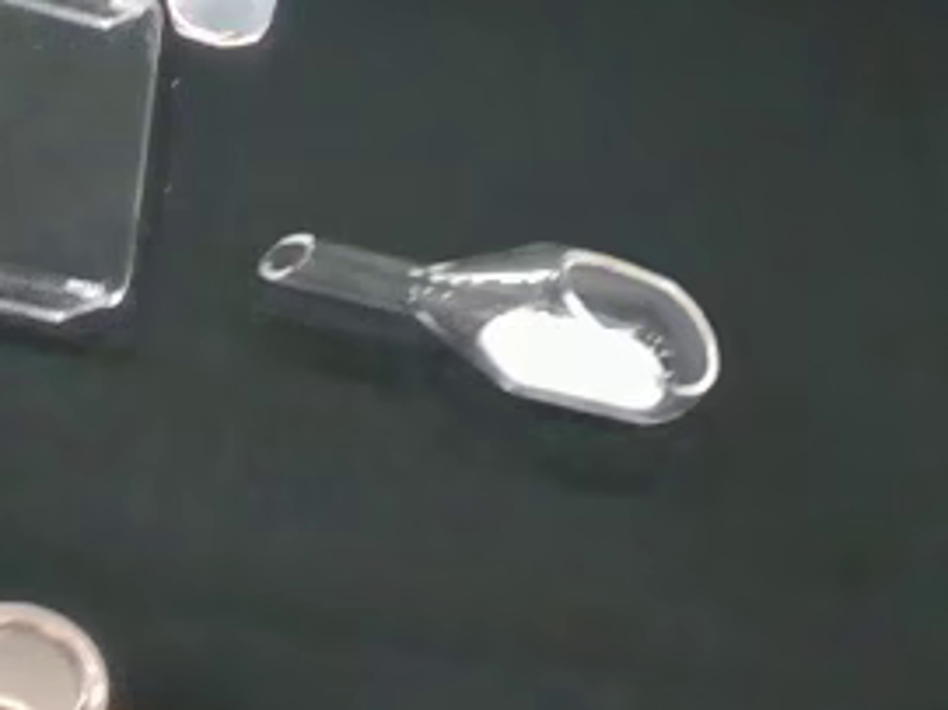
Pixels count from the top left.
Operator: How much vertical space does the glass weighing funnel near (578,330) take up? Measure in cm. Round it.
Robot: About 2cm
